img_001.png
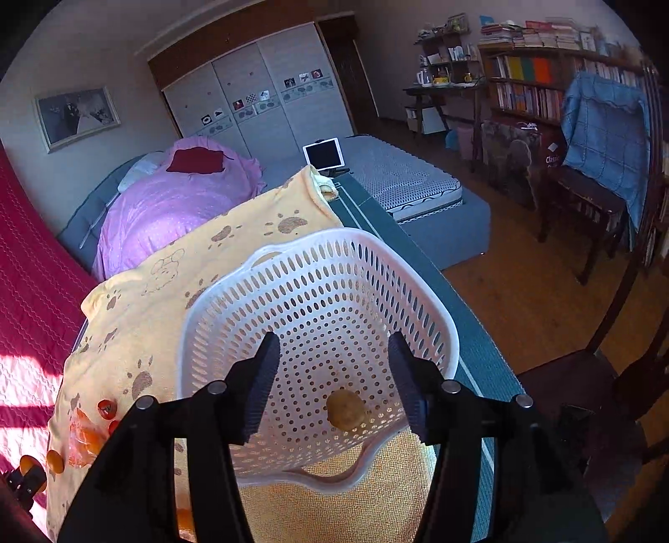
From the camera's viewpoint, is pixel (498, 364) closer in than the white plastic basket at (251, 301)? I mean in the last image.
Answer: Yep.
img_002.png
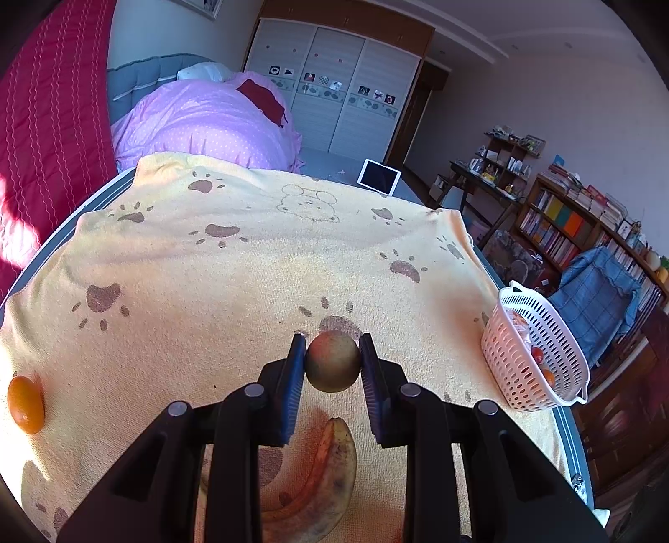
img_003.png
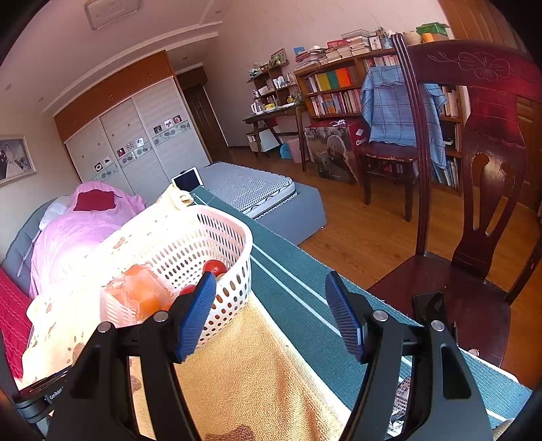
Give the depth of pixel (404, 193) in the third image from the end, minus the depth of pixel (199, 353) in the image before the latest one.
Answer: 874 millimeters.
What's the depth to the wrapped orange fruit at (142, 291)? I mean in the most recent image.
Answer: Approx. 175 millimeters.
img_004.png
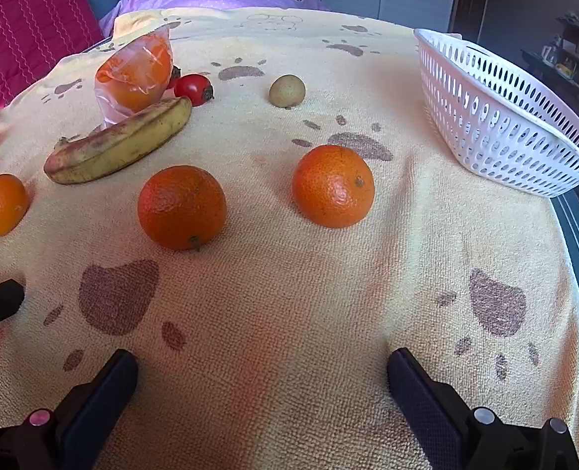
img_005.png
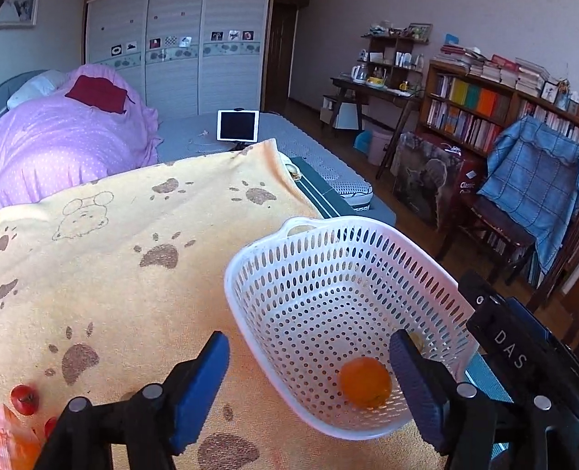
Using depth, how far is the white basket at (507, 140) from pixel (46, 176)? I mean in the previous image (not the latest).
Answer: Approx. 308 millimeters.
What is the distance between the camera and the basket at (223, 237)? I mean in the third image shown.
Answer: Approx. 224 millimeters.
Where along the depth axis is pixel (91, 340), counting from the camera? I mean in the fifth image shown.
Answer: Approx. 204 millimeters.
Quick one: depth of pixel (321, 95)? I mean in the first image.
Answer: Approx. 2978 millimeters.
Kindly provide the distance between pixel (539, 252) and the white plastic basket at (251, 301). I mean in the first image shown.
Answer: Approx. 1426 millimeters.
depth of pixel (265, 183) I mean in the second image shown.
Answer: Approx. 420 millimeters.
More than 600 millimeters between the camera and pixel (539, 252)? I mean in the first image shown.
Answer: Yep.
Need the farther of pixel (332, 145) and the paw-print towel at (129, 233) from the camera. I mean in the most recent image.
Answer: Pixel (332, 145).
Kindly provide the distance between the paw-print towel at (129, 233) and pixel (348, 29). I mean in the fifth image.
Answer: Approx. 3952 millimeters.
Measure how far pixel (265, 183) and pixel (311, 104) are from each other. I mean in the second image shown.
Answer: Approx. 3463 millimeters.
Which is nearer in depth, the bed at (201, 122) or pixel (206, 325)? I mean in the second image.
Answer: Pixel (206, 325).
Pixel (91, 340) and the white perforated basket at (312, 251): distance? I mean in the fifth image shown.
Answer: Approx. 229 millimeters.
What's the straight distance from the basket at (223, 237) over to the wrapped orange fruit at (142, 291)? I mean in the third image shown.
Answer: Approx. 107 millimeters.
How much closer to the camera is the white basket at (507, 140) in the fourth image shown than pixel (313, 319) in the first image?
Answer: 93 millimeters.
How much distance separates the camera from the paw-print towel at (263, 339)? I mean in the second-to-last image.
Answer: Approx. 110 millimeters.
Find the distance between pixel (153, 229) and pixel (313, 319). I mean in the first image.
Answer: Approx. 1038 millimeters.
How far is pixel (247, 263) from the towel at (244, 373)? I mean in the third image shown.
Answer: Approx. 93 millimeters.
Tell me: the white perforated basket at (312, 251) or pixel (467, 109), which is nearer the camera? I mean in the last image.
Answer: The white perforated basket at (312, 251).
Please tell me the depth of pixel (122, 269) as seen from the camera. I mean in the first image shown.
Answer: Approx. 993 millimeters.
